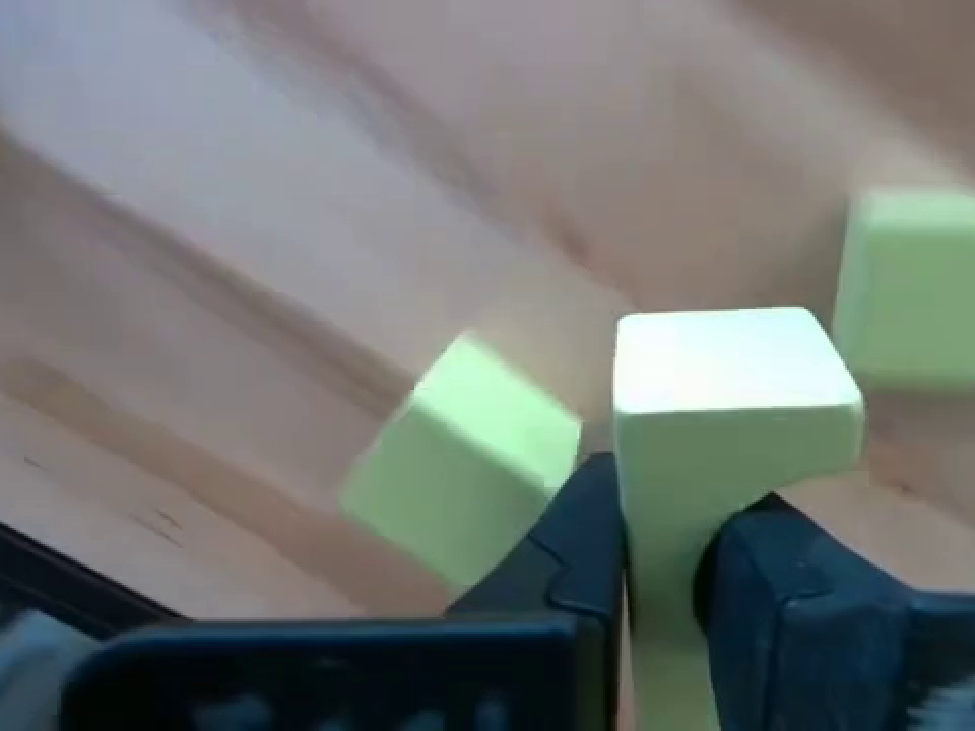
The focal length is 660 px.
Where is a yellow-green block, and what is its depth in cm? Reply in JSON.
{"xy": [462, 474], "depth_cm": 11.6}
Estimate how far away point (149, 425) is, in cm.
14.6
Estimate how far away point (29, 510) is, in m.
0.158
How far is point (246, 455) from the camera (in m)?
0.146
